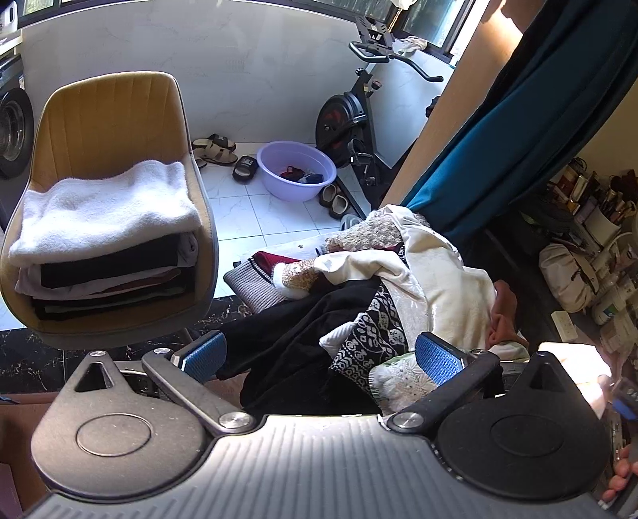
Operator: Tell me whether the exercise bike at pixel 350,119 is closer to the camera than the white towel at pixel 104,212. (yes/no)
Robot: no
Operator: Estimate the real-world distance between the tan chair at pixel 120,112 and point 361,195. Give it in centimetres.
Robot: I get 142.9 centimetres.
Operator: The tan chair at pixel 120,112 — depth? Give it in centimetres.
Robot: Roughly 54.1 centimetres.
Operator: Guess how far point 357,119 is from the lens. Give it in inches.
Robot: It's roughly 56.8 inches from the lens.
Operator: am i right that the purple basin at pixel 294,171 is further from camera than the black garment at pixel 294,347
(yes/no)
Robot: yes
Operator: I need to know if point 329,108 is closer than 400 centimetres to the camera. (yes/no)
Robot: yes
